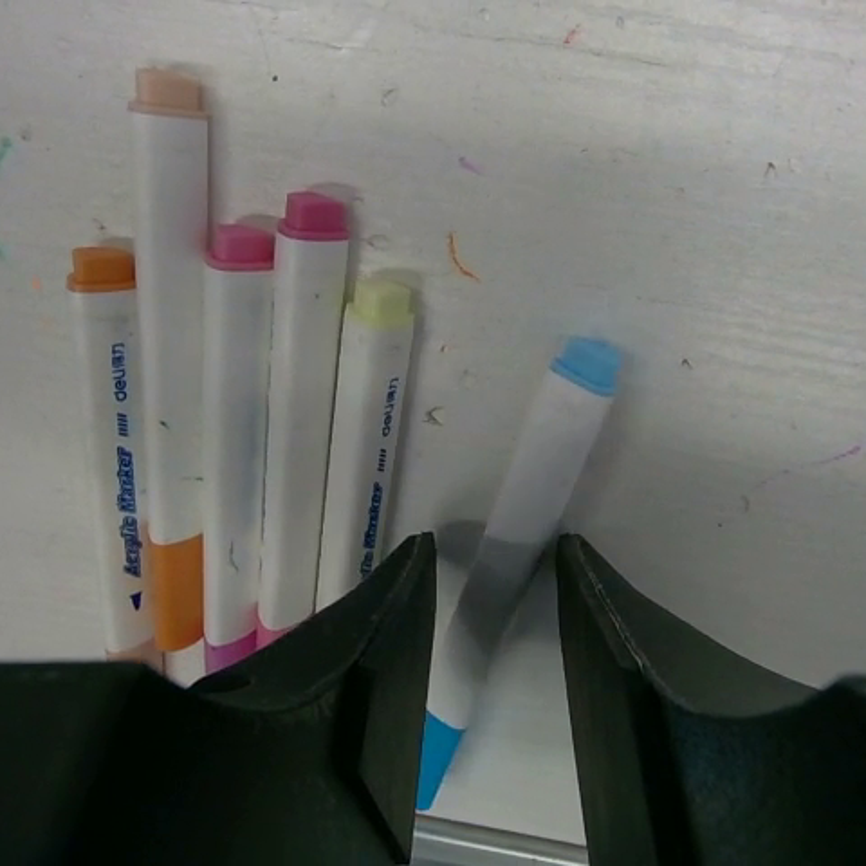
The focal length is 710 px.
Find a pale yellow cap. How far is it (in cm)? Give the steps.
Position in the image: (381, 305)
Edge pixels: (352, 304), (410, 304)
Span in pixels = 410 - 352 = 58 px
Actual span: about 1.1 cm
Distance from the camera = focal length * actual span / span in pixels = 710 * 1.1 / 58 = 13.5 cm
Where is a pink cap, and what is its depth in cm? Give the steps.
Position in the image: (316, 217)
Edge pixels: (284, 216), (347, 216)
Span in pixels = 347 - 284 = 63 px
Actual span: about 1.1 cm
Distance from the camera = focal length * actual span / span in pixels = 710 * 1.1 / 63 = 12.4 cm
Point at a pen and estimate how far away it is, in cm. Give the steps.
Position in the image: (240, 260)
Edge pixels: (204, 448), (263, 450)
Span in pixels = sqrt((263 - 204)^2 + (450 - 448)^2) = 59 px
Actual span: about 1.2 cm
Distance from the camera = focal length * actual span / span in pixels = 710 * 1.2 / 59 = 14.4 cm
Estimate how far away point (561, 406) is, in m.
0.132
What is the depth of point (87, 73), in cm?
12.8
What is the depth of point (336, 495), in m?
0.146
